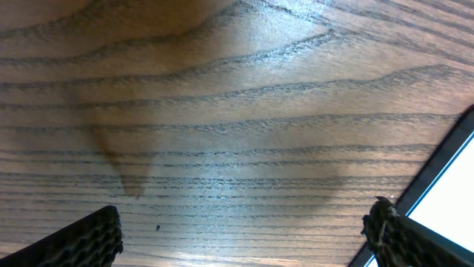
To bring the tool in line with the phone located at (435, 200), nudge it right.
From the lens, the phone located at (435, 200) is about 12 cm away.
